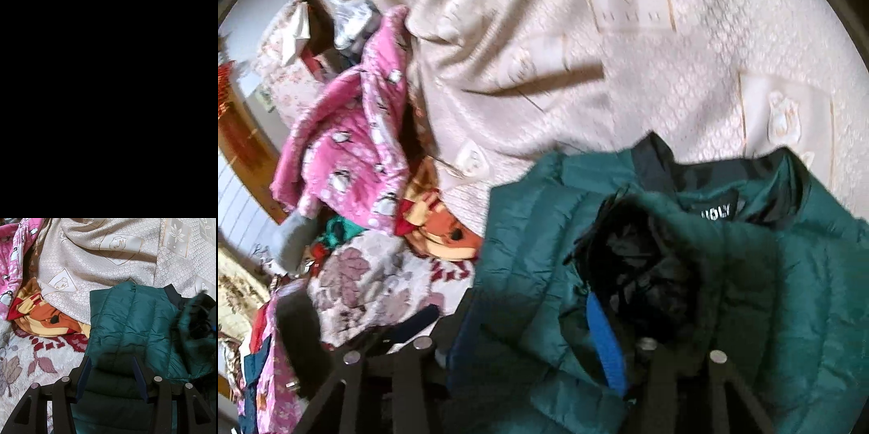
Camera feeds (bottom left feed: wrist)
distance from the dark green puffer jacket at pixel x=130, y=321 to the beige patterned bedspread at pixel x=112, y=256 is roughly 237 millimeters
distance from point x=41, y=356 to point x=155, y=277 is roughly 340 millimeters
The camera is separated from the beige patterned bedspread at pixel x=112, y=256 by 291 millimeters.
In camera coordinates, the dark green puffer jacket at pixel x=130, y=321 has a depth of 188 millimeters.
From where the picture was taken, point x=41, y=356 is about 199 millimeters away.
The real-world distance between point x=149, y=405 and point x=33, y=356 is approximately 248 millimeters.
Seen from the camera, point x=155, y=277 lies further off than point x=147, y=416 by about 149 millimeters.
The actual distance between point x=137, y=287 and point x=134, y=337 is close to 128 millimeters.
